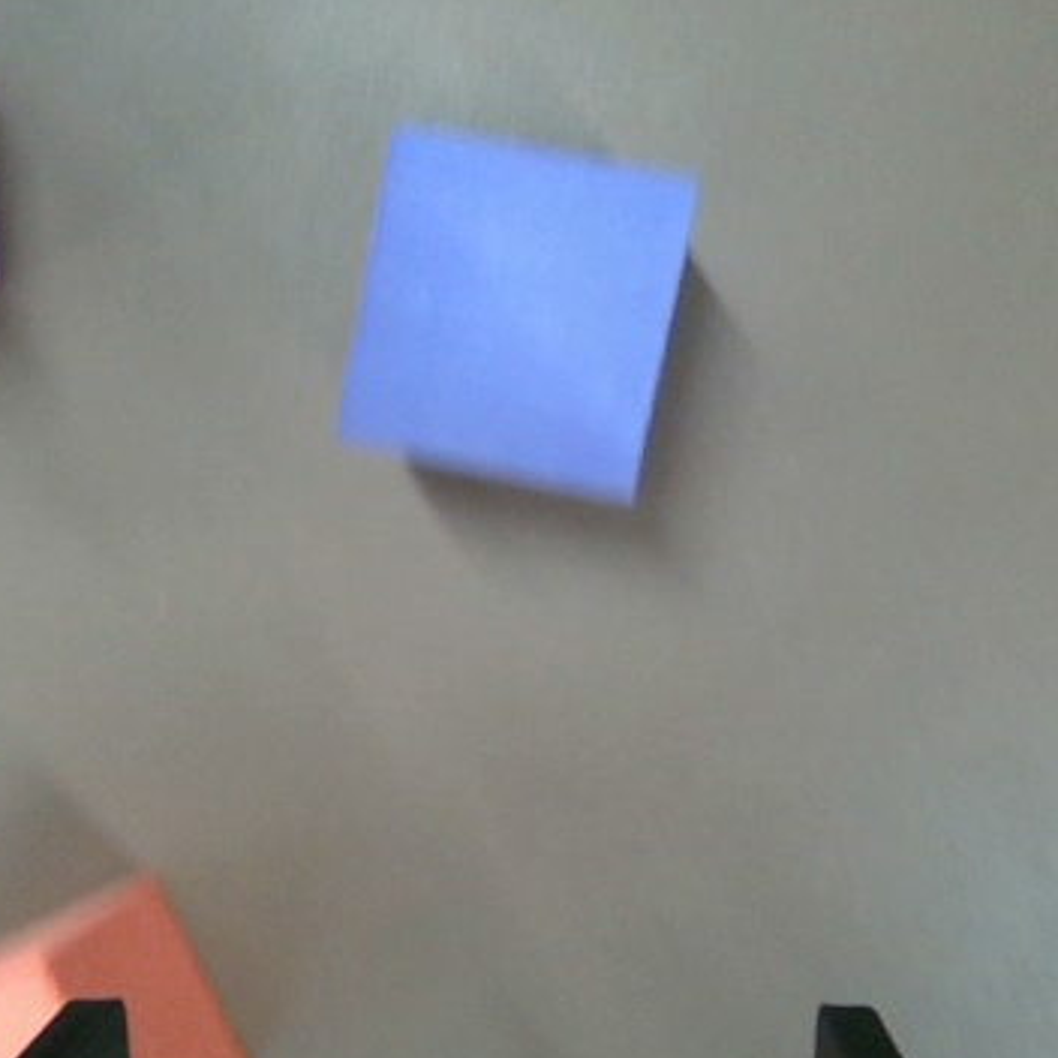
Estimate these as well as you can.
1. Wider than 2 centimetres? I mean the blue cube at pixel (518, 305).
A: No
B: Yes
B
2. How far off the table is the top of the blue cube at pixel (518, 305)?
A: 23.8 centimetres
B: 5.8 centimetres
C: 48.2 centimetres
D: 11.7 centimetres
B
